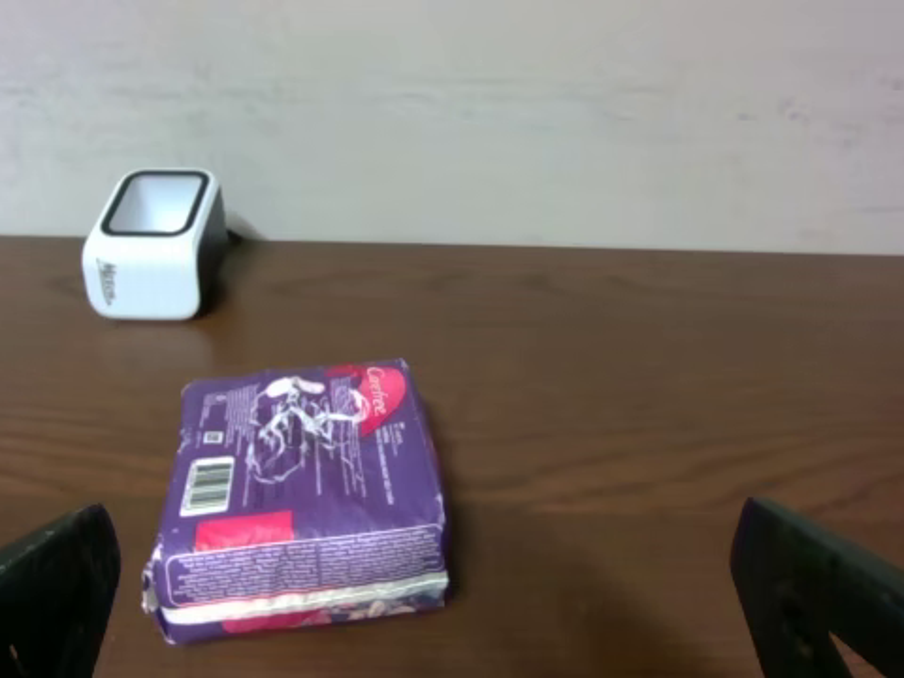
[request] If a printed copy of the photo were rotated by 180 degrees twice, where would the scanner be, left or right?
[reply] Left.
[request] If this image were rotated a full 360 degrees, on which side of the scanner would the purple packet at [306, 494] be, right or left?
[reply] Right.
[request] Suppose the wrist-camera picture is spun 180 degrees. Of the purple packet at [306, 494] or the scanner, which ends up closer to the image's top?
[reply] The purple packet.
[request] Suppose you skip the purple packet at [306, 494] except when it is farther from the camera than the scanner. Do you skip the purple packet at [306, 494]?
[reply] Yes.
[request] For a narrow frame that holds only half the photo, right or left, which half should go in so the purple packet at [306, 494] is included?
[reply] Left.
